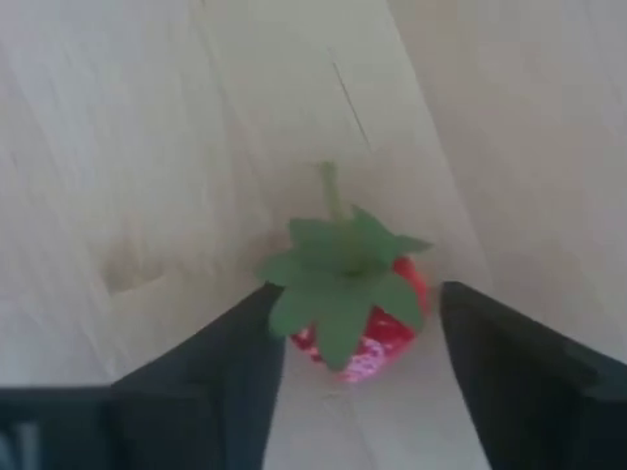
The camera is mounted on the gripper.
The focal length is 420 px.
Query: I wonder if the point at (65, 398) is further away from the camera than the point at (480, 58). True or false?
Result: false
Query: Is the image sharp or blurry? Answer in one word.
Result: Blurry
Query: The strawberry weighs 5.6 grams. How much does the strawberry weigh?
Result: 5.6 grams
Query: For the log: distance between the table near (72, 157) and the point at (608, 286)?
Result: 5.3 inches
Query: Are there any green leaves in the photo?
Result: Yes, there are.
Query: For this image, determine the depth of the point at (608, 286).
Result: 3.9 inches
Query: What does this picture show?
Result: A toy-like strawberry with a green leafy top sits on a pale wooden surface between two dark gripper fingers.
